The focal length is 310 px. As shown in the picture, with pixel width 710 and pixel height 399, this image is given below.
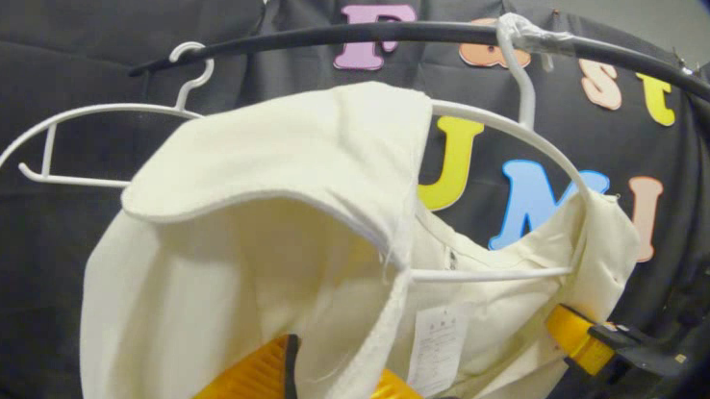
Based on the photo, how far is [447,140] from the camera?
838 millimetres

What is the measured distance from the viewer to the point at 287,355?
117 millimetres

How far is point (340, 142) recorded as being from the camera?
0.370 feet

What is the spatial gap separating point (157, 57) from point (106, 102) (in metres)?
0.263

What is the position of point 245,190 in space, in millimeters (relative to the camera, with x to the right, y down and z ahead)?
(-34, -3, 92)

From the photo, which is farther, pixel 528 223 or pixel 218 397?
pixel 528 223

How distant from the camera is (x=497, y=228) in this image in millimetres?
809

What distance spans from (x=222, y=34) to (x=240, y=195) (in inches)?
49.71

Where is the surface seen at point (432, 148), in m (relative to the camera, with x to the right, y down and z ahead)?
(0.227, -0.163, 0.859)

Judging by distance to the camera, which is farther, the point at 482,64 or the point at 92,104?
the point at 482,64

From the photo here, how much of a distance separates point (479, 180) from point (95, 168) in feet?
3.527

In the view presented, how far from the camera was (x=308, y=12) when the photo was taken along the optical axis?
1.096 meters

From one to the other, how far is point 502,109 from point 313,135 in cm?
90.4

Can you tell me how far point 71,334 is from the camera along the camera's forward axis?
0.558m

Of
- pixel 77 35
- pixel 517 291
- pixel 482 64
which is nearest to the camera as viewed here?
pixel 517 291

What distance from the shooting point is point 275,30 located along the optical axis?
3.672 ft

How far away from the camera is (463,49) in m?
0.884

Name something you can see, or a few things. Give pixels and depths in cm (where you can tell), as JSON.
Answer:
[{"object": "black rail", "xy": [418, 33], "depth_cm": 20.8}, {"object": "cream garment", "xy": [253, 234]}, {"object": "white hanger", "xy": [527, 112]}]
